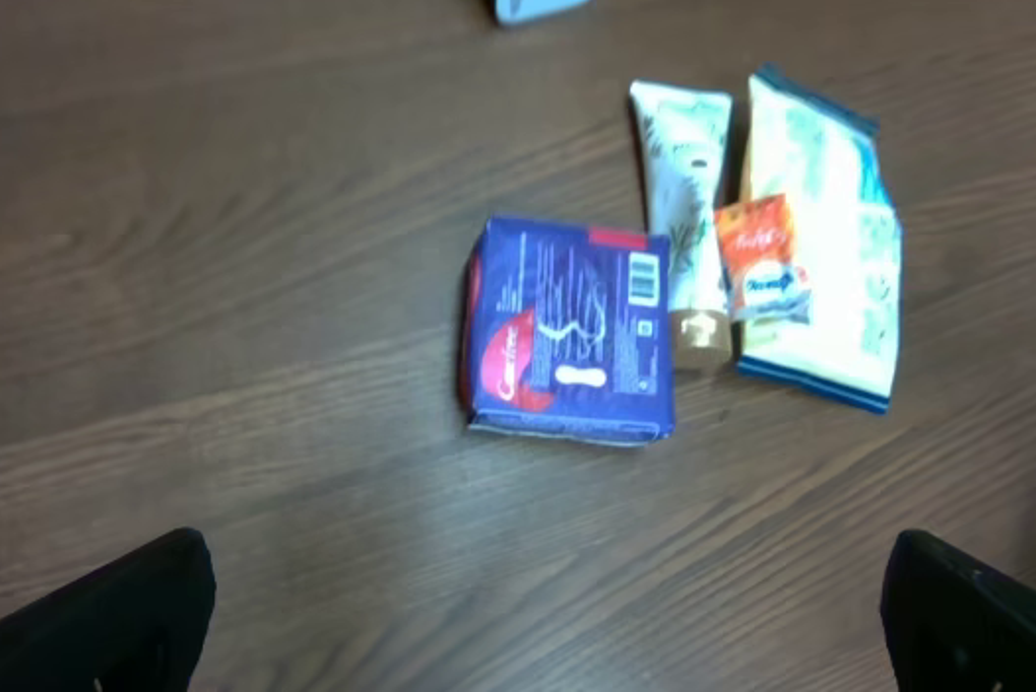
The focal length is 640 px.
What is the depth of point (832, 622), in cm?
41.9
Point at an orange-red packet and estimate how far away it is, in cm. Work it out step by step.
Location: (755, 225)
Edge pixels: (752, 201), (772, 316)
Size in pixels = √((772 − 752)² + (316 − 201)²) = 117 px
Actual size ≈ 7.6 cm
Depth = focal length × actual size ÷ size in pixels = 640 × 7.6 ÷ 117 = 41.6 cm
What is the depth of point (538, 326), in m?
0.37
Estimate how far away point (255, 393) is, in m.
0.39
